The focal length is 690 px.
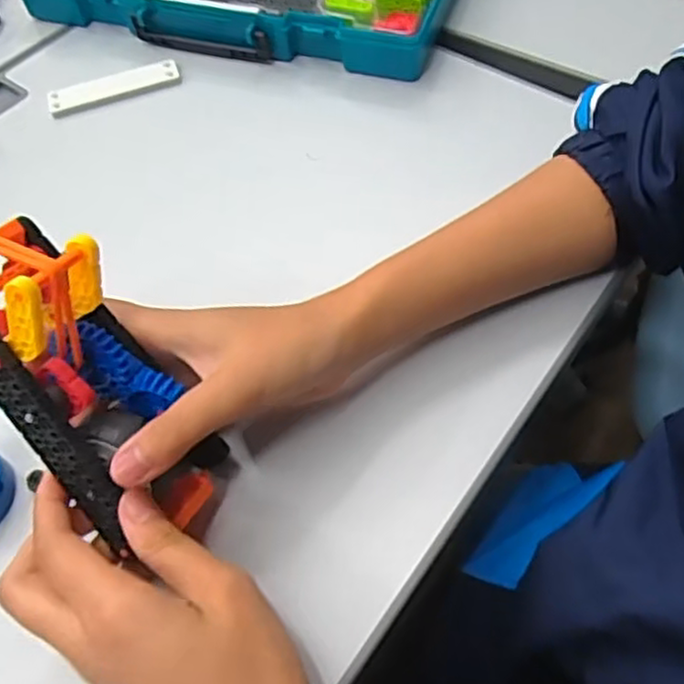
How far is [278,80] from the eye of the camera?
52.0 centimetres

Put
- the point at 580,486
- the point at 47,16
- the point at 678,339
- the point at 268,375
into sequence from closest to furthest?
the point at 268,375
the point at 580,486
the point at 47,16
the point at 678,339

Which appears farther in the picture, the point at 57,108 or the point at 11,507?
the point at 57,108

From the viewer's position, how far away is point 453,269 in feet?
1.160

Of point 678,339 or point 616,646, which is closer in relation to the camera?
point 616,646

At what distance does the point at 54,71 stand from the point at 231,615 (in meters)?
0.462

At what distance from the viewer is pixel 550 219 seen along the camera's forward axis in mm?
361

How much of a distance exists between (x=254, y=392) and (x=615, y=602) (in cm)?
19.9

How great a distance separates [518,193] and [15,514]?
0.312 m

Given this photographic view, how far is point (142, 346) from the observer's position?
1.089ft

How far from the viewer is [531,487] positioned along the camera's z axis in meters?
0.475

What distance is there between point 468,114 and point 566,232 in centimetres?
17.7

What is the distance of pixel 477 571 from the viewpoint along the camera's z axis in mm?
444

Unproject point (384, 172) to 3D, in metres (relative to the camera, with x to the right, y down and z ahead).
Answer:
(0.032, -0.127, 0.504)

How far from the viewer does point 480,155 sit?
0.501 meters

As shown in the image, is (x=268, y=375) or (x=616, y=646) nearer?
(x=268, y=375)

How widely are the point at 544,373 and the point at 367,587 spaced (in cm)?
14.7

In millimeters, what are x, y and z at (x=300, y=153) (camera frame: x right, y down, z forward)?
(-30, -139, 498)

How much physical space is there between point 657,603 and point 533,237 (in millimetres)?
183

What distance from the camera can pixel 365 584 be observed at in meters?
0.337

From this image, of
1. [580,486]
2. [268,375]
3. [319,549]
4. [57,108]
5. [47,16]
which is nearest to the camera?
[268,375]

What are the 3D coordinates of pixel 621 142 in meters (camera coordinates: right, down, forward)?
(0.152, -0.108, 0.361)

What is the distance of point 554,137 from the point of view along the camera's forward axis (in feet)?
1.609
